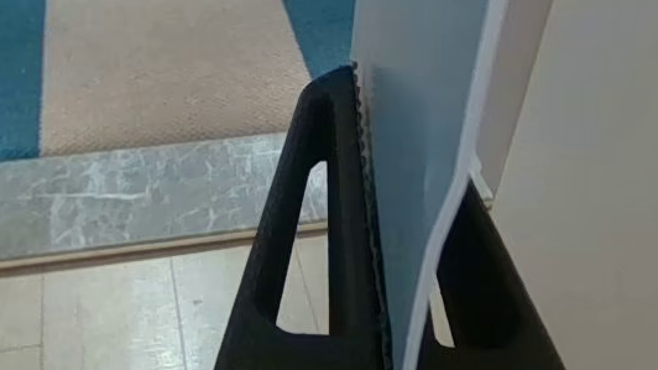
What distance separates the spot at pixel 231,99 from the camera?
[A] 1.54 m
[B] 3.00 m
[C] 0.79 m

[A]

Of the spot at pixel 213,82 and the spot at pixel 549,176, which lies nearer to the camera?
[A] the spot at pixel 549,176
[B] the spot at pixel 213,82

[A]

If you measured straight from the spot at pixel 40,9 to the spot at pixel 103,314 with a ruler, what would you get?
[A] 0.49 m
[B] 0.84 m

[B]

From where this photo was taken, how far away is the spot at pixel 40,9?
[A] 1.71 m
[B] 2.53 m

[A]

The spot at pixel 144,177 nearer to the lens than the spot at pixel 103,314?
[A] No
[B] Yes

[A]

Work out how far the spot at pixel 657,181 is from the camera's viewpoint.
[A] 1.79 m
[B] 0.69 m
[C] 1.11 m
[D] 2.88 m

[B]

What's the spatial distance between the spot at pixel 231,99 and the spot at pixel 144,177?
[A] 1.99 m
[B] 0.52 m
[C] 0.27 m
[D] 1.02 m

[C]

